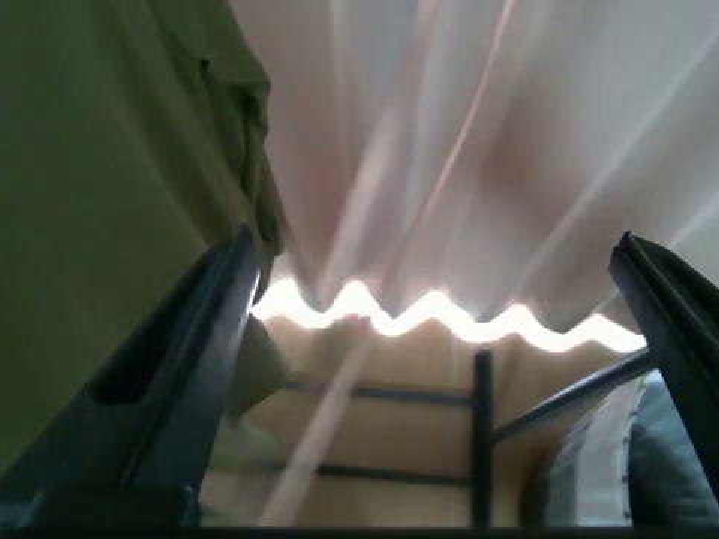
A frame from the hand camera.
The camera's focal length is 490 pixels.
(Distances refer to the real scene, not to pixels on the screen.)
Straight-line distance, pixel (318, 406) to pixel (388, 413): 15 centimeters.
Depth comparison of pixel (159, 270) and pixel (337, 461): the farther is pixel (337, 461).
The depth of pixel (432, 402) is 104 centimeters.
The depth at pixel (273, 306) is 111 centimeters.
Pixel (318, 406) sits 103 centimeters from the camera.
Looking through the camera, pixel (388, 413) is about 103 centimeters away.
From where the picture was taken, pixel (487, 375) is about 106 centimeters away.
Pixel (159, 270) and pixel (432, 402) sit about 82 centimeters from each other.
